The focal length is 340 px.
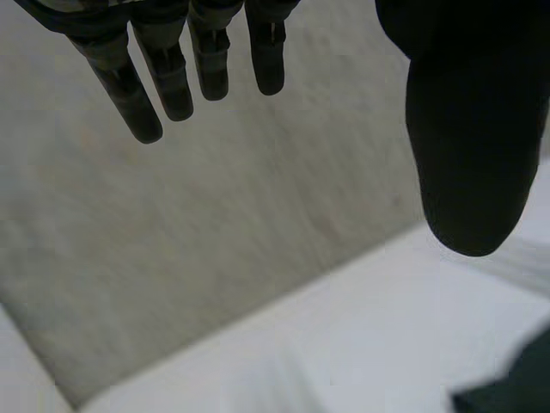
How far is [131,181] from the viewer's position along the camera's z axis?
24.33 inches

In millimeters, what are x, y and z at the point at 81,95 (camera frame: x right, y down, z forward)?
(-338, -197, 580)

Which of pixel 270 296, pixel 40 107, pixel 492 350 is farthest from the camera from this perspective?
pixel 270 296

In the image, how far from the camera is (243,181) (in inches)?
26.19

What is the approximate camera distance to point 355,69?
2.248 ft

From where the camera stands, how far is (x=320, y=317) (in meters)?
0.601

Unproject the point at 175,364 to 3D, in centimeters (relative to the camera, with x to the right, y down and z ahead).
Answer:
(-19.1, 29.6, 64.1)

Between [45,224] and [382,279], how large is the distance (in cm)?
61.9

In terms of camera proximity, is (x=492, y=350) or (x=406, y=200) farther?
(x=406, y=200)

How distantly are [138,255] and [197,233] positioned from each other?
11.6cm

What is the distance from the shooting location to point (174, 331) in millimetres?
672

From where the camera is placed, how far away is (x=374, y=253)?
0.726 metres

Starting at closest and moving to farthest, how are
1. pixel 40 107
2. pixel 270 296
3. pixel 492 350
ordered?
pixel 492 350
pixel 40 107
pixel 270 296

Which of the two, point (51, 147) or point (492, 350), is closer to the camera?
point (492, 350)

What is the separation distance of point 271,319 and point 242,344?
0.233ft

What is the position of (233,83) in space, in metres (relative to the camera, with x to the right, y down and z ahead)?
(-0.080, -0.237, 0.636)

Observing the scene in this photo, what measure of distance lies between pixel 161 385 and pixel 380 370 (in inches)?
15.30

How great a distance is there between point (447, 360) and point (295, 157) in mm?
431

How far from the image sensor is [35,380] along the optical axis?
0.582 m

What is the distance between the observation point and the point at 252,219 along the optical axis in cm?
67.9

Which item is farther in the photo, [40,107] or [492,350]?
[40,107]

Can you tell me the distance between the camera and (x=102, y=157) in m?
0.601

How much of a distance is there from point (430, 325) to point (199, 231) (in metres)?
0.429
